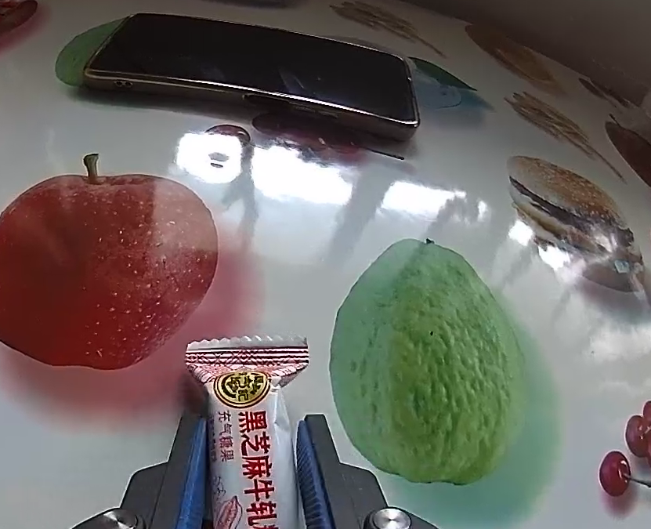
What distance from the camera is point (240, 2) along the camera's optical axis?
28.2 centimetres

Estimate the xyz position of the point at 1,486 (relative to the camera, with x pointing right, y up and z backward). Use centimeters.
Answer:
(-8.4, -5.8, -9.6)

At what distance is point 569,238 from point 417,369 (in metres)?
0.120

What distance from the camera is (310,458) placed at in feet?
0.318

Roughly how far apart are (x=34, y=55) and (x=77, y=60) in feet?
0.095

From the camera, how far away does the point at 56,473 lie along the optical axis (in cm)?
10.3

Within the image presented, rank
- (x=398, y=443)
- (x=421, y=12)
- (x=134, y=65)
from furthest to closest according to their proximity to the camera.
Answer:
(x=421, y=12), (x=134, y=65), (x=398, y=443)

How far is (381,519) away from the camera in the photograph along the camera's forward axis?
0.077 m

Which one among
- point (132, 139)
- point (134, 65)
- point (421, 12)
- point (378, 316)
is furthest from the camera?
point (421, 12)

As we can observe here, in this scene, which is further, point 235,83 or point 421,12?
point 421,12

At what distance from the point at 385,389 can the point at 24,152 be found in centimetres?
16.5

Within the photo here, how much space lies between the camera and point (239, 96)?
8.14 inches

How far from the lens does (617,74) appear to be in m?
0.391

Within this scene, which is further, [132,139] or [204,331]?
[132,139]

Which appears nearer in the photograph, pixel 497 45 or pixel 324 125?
pixel 324 125

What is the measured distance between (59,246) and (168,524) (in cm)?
10.9

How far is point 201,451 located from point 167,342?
4.6cm

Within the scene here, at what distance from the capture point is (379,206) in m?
0.191

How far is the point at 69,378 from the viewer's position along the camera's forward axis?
0.120 metres

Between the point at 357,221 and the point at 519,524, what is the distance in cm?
12.2

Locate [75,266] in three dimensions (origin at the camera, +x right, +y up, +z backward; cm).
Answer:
(-8.0, 0.1, -14.1)

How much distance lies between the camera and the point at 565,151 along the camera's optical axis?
26.8 cm

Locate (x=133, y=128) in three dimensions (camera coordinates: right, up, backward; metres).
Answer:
(-0.078, 0.059, -0.186)
